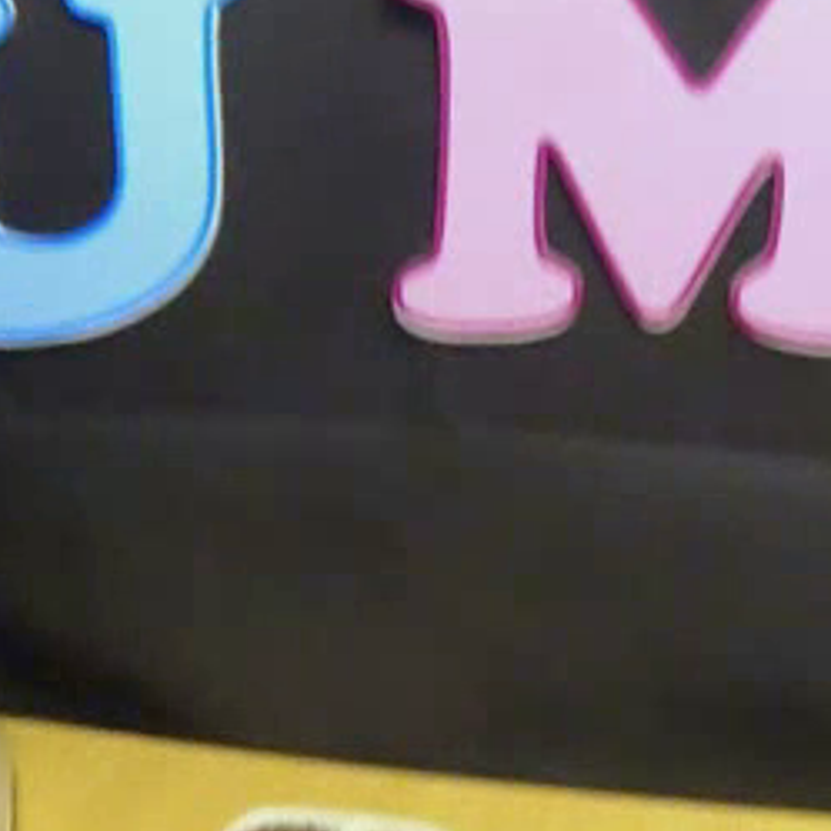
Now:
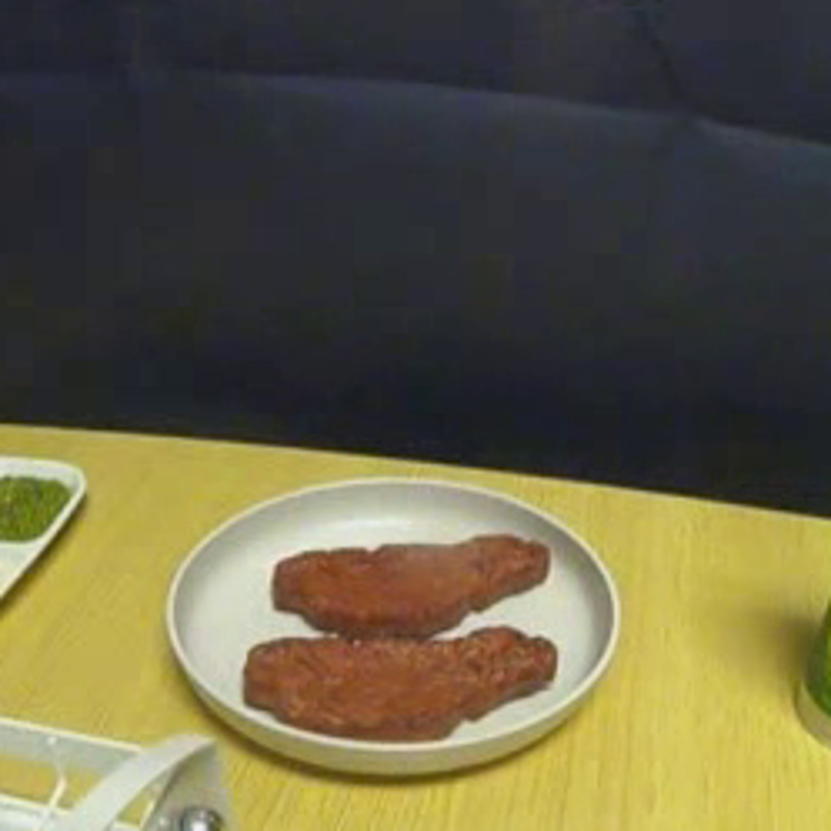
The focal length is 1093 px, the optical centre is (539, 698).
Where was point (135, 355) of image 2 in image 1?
[452, 691]
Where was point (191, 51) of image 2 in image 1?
[504, 403]
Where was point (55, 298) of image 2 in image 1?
[373, 638]
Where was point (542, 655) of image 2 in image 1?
out of view
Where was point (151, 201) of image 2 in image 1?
[472, 556]
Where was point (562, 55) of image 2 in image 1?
out of view
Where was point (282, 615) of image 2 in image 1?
out of view
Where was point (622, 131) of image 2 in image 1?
out of view
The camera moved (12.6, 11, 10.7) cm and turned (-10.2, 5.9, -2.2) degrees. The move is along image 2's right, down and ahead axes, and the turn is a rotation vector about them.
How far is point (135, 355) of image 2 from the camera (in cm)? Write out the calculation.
Same point in image 1: (452, 691)
Lens distortion: too large to triangulate
Depth by eye ≈ 65.2 cm
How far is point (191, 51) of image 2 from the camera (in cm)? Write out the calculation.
Same point in image 1: (504, 403)
Lens distortion: too large to triangulate
Depth by eye ≈ 50.4 cm
